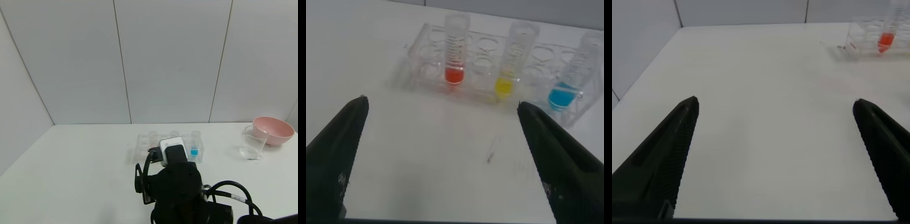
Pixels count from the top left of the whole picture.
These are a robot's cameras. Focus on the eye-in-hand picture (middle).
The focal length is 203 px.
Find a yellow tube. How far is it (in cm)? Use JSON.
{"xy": [512, 62], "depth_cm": 25.5}
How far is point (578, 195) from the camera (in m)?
0.07
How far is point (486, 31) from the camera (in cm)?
41.8
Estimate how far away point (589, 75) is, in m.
0.23
